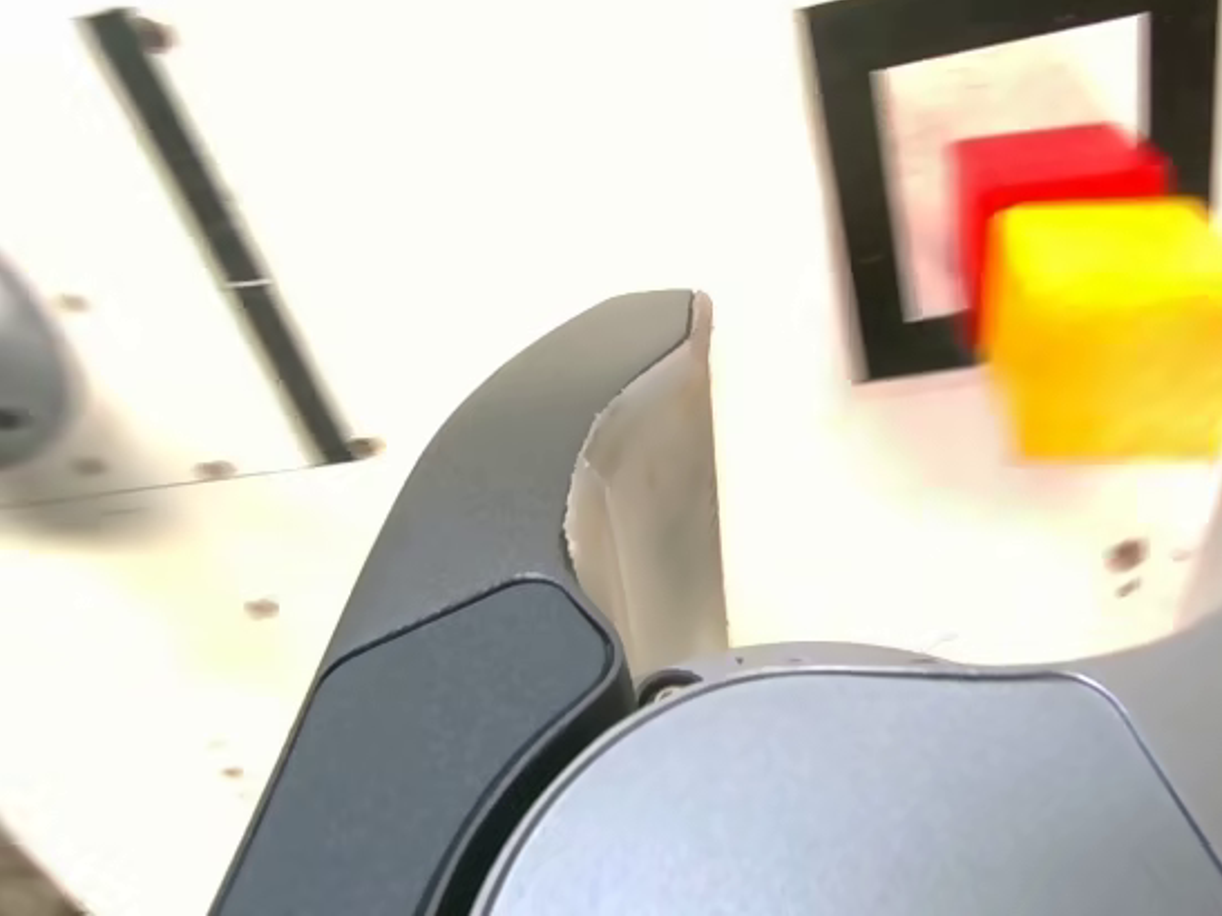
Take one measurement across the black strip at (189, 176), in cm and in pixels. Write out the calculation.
True size: about 14.8 cm
Edges: (102, 11), (341, 461)
Size in the image = sqrt((341 - 102)^2 + (461 - 11)^2) = 510 px
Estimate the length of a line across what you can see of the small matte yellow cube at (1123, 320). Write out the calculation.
True size: about 5.1 cm
Edges: (1123, 204), (1123, 456)
Size in the image = 456 - 204 = 252 px
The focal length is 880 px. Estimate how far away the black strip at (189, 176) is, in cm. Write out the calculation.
Depth = focal length * true size / size in the image = 880 * 14.8 / 510 = 25.5 cm
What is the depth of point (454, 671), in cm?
6.7
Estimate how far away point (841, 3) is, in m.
0.209
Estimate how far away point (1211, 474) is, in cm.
26.1
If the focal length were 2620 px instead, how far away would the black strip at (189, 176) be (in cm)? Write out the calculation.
Depth = focal length * true size / size in the image = 2620 * 14.8 / 510 = 76.0 cm
